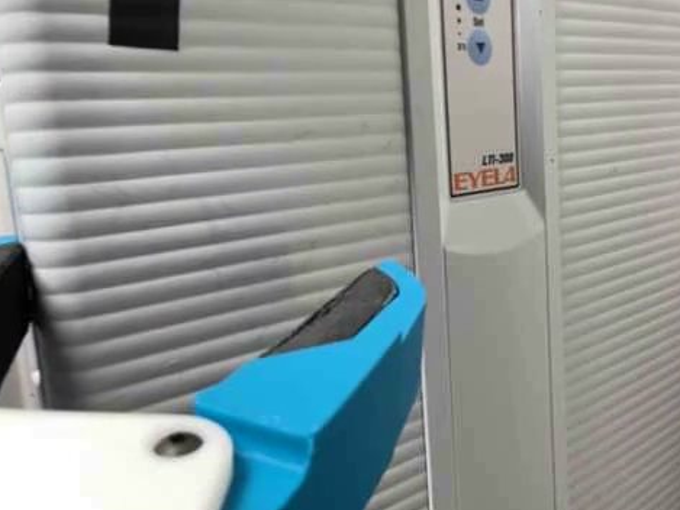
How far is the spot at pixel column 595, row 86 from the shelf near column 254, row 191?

I can't find the shelf in this picture.

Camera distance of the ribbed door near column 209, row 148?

About 15.2 centimetres

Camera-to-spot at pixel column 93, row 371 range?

About 14.9 centimetres

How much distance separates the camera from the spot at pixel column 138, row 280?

About 15.0 centimetres

